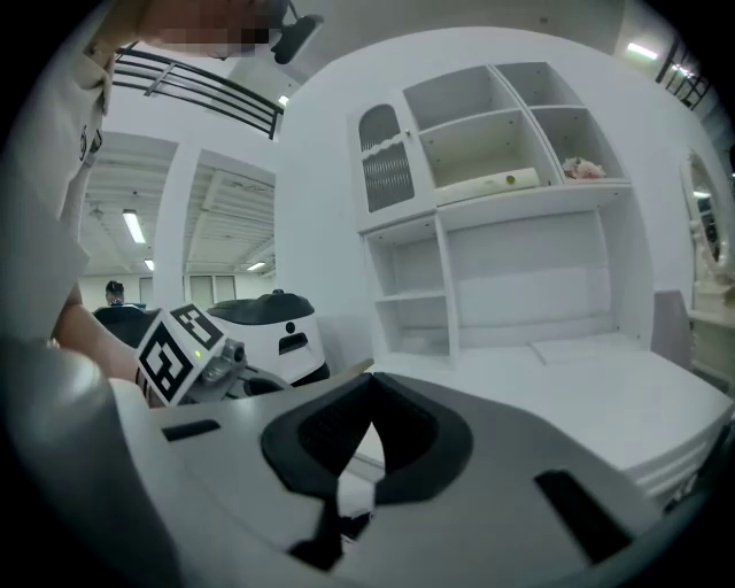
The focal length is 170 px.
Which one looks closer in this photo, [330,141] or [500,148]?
[500,148]

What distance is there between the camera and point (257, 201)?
80.12 inches

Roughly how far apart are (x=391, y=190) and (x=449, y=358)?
62.1 centimetres

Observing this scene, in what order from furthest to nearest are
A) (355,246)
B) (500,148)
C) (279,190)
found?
(279,190) → (355,246) → (500,148)

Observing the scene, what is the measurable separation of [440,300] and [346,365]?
688mm

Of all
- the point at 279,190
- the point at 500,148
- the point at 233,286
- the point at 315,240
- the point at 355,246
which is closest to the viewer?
the point at 500,148

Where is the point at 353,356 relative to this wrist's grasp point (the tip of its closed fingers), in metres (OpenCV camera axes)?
(-0.100, 0.337, 0.877)

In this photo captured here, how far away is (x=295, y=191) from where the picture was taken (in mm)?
1215

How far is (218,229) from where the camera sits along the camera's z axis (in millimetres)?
2407

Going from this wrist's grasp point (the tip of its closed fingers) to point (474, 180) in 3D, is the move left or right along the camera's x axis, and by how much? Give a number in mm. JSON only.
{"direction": "right", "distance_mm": 303}

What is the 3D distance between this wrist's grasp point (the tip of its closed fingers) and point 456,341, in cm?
49.5

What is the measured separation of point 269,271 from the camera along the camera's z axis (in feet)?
16.037

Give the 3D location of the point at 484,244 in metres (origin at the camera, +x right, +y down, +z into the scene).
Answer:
(0.452, -0.187, 0.614)

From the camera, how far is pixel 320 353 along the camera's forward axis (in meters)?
0.876

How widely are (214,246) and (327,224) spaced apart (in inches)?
148.64

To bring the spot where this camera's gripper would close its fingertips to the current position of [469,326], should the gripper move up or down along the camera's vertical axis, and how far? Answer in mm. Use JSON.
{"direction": "down", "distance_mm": 98}

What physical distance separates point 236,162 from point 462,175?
180.1 centimetres

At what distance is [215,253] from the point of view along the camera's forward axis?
3.369 metres

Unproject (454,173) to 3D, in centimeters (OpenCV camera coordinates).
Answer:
(35.8, -50.5, 62.8)

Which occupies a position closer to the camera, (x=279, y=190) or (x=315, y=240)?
(x=315, y=240)

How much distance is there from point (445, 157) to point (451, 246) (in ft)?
1.248

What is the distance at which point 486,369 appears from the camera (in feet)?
1.473

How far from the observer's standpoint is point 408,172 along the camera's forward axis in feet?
1.643

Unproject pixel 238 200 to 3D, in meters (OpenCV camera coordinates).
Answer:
(-1.815, -1.232, 1.873)

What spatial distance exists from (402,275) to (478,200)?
1.488 feet

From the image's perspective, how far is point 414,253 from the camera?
759 mm

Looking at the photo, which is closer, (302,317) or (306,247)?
(302,317)
